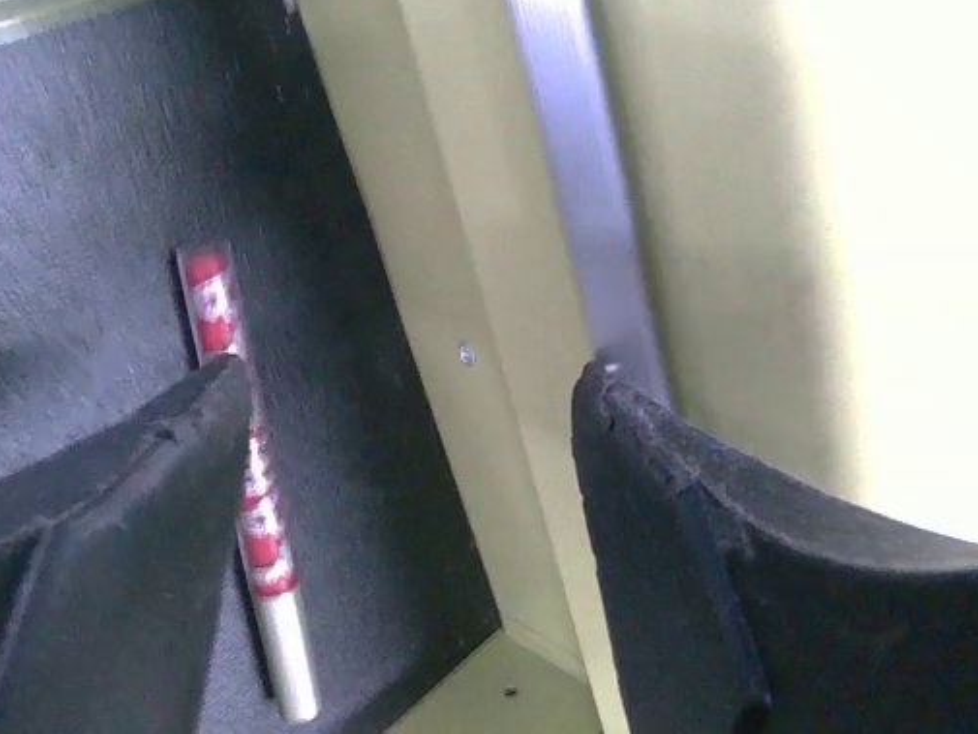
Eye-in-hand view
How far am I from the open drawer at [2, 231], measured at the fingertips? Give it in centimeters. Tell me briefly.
11.0 cm in a straight line.
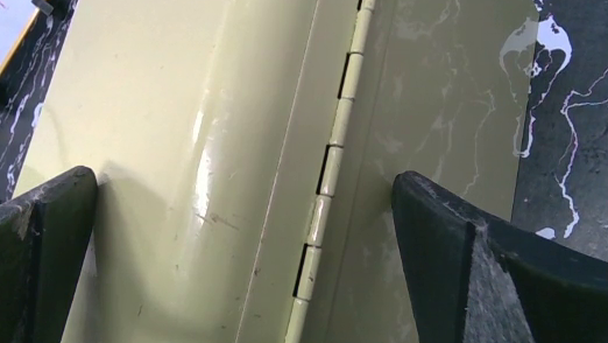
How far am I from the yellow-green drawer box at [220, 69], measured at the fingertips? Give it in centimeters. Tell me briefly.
4.3 cm in a straight line.
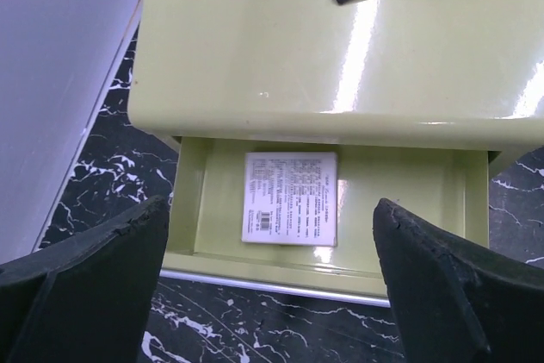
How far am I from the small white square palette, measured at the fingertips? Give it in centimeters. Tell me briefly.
16.7 cm in a straight line.
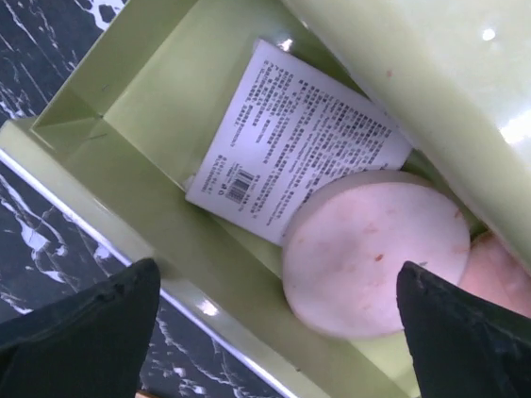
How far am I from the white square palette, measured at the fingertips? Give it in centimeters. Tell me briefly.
5.7 cm in a straight line.
